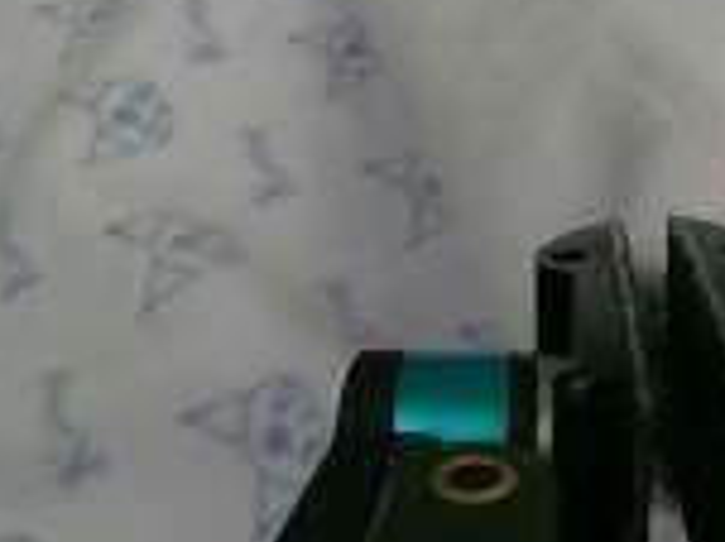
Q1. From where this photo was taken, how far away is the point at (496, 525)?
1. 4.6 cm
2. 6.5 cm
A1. 2

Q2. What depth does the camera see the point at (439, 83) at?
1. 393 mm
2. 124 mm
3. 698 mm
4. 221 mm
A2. 4

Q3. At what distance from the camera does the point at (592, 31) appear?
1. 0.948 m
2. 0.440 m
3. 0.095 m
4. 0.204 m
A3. 4

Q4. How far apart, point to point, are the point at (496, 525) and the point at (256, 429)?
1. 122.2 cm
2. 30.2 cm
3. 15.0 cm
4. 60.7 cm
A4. 3

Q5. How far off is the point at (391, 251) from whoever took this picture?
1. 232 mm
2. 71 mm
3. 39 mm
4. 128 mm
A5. 1

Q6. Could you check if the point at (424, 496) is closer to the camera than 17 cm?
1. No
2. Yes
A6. 2

